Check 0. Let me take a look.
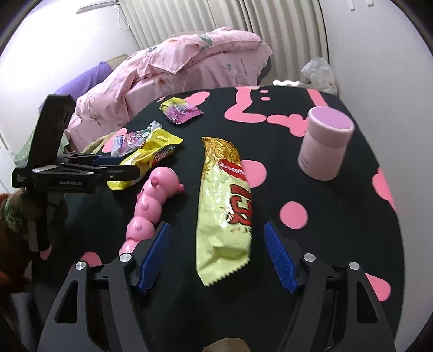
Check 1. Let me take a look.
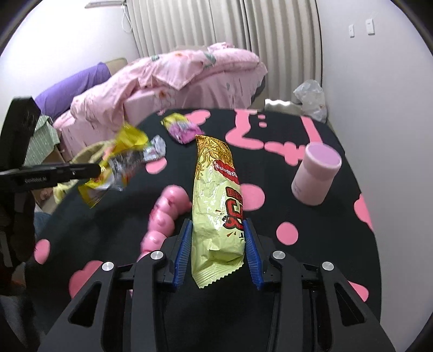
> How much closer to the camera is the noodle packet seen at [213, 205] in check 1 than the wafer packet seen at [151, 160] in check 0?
3.5 inches
